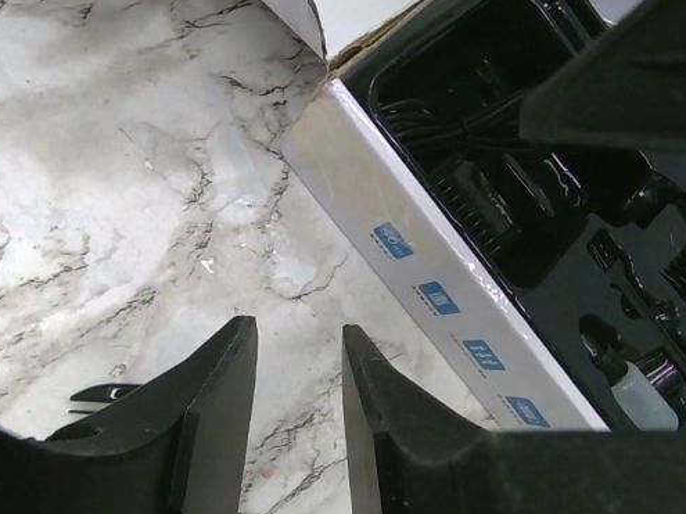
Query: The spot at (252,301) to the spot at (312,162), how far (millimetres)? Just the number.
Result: 61
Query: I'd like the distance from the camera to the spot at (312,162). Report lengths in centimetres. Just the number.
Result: 22.0
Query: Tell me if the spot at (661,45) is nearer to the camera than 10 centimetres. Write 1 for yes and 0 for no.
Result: 0
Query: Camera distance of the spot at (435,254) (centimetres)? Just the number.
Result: 19.9
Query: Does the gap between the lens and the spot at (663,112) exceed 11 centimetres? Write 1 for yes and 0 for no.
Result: 1
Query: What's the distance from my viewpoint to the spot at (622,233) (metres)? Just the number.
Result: 0.228
